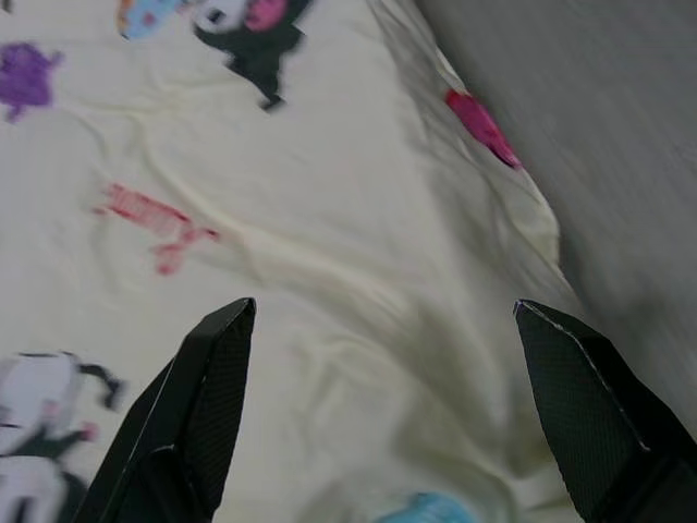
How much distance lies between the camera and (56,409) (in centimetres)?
29.4

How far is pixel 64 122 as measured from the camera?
403mm

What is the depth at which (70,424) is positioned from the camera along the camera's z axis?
0.931ft

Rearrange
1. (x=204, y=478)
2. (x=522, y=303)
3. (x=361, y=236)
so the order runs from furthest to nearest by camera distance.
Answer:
1. (x=361, y=236)
2. (x=522, y=303)
3. (x=204, y=478)

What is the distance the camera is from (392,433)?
0.656ft

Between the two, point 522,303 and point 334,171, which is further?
point 334,171

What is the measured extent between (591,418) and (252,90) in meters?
0.315

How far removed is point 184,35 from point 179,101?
0.238 feet

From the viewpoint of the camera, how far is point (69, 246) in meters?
0.339

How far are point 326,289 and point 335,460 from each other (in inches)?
3.40

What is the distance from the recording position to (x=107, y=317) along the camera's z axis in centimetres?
30.9

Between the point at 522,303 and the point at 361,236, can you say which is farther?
the point at 361,236

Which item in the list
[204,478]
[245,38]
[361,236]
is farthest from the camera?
[245,38]

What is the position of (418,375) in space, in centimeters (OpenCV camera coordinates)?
(3.3, 5.2, 20.5)

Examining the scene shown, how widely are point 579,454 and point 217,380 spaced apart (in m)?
0.069

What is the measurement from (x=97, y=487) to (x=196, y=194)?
0.272 m

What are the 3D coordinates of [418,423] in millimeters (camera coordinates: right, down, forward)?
(32, 72, 198)

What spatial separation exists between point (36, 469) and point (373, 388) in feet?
0.728

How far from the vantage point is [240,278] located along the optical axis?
278mm

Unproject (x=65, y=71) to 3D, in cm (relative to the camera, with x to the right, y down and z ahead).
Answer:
(-27.7, -18.7, 44.2)

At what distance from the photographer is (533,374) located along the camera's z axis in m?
0.107

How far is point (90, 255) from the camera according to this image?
1.085 feet

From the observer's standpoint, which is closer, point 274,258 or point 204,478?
point 204,478
